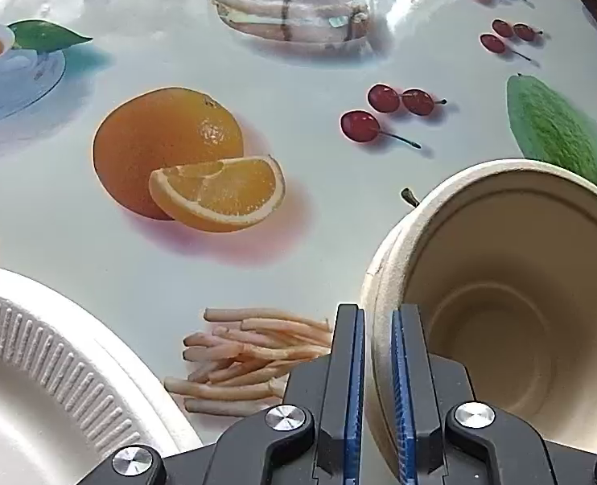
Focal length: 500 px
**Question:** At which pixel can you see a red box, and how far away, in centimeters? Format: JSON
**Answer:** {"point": null, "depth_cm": null}

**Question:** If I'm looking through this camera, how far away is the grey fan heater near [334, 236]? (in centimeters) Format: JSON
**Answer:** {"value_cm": null}

**Question:** Can you see a desk? Format: JSON
**Answer:** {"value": true}

